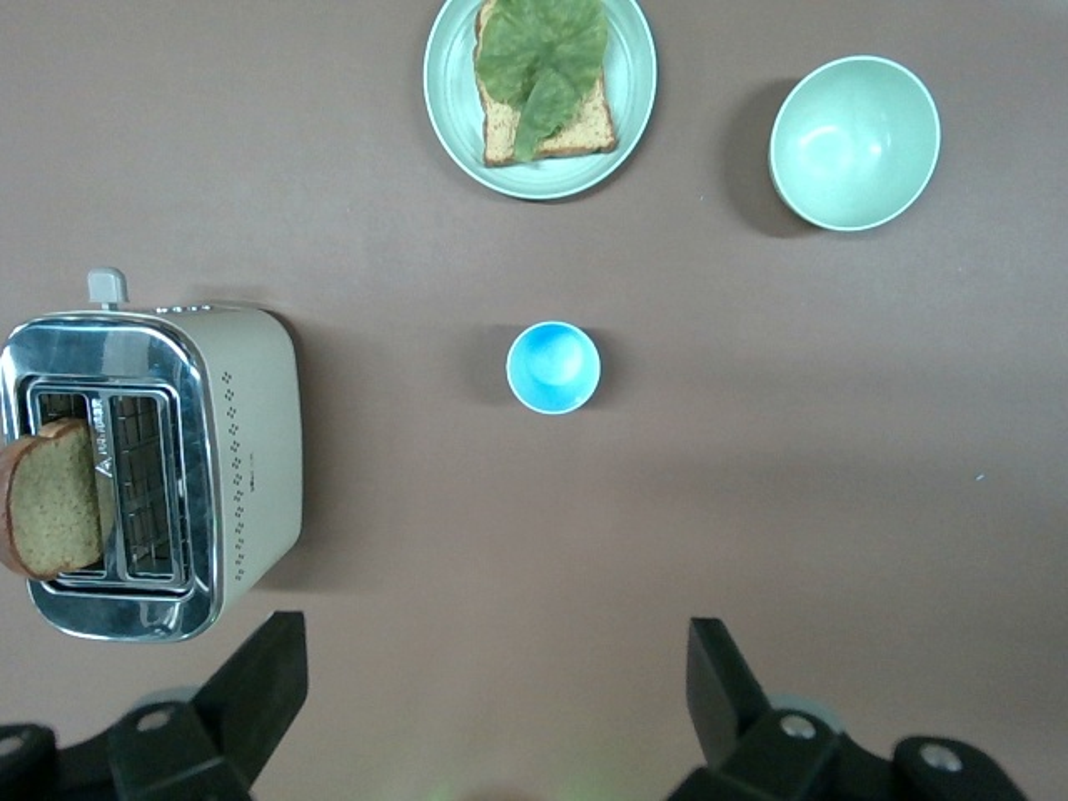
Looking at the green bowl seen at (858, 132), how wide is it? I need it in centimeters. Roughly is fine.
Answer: 13 centimeters
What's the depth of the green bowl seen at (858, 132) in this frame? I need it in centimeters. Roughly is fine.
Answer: 56 centimeters
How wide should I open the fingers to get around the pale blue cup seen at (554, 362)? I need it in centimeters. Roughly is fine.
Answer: 8 centimeters
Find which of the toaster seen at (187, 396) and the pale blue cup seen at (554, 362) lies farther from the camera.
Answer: the pale blue cup
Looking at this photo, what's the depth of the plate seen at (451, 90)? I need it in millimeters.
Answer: 563 millimeters
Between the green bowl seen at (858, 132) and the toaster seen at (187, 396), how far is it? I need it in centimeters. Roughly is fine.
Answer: 58 centimeters
